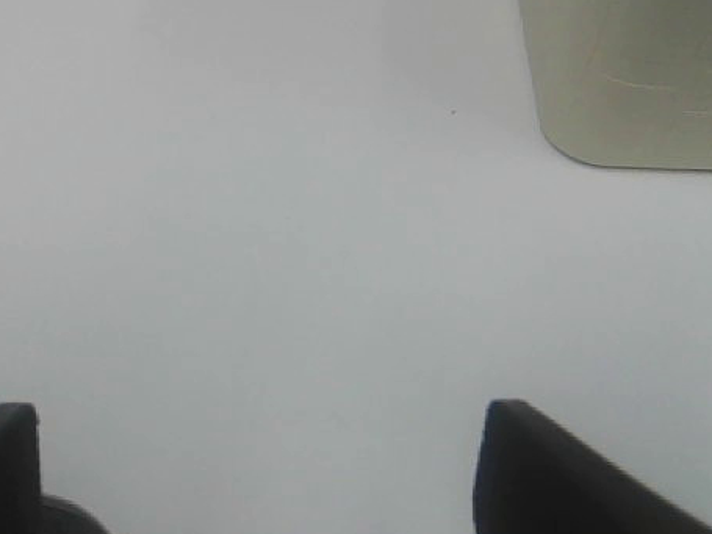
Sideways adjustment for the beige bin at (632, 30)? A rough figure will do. 169 mm right.
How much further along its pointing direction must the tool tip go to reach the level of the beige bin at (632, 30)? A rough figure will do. 251 mm.
